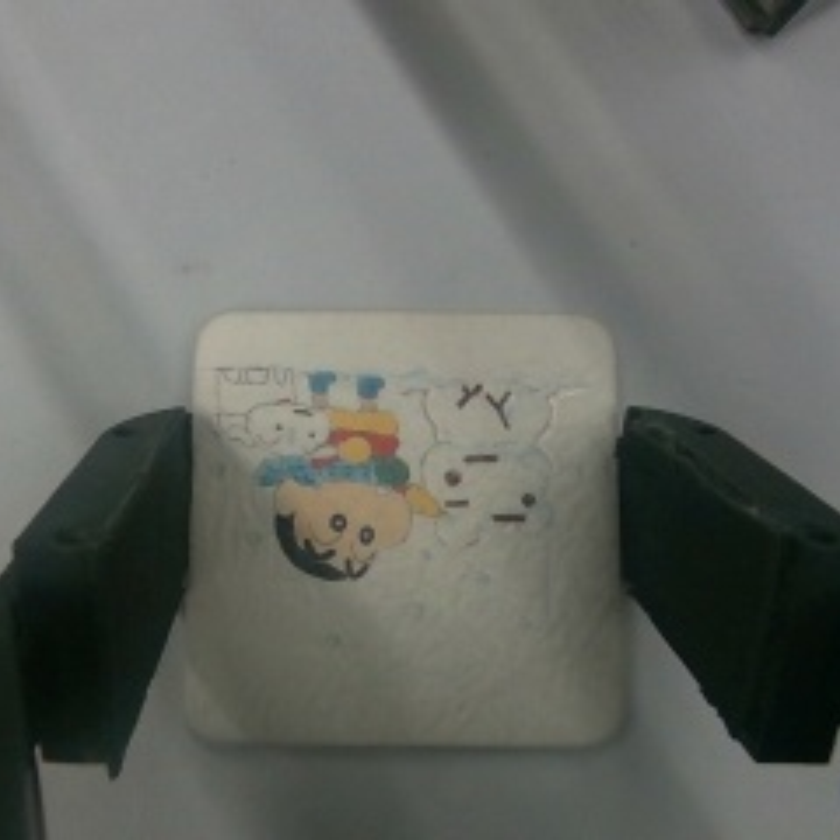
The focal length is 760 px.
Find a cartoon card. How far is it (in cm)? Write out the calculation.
Location: (404, 600)
Edges: (404, 316), (404, 743)
Size in the image = 743 - 316 = 427 px
Real size ≈ 4.9 cm
Distance = focal length * real size / size in the image = 760 * 4.9 / 427 = 8.7 cm
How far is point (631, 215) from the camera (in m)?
0.112
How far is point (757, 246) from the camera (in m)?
0.111
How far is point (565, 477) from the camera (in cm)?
8.9
